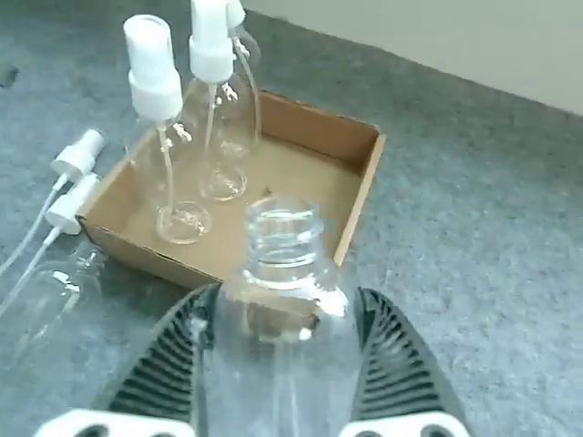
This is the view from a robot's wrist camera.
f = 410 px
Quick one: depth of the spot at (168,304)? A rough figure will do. about 10 inches
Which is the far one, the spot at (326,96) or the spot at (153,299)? the spot at (326,96)
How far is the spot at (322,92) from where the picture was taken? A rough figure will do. about 15 inches
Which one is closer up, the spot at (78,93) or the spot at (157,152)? the spot at (157,152)
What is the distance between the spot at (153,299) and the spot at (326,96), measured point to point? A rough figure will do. about 9 inches
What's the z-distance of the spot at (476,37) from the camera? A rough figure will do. about 15 inches
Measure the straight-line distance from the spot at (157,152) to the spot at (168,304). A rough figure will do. about 4 inches
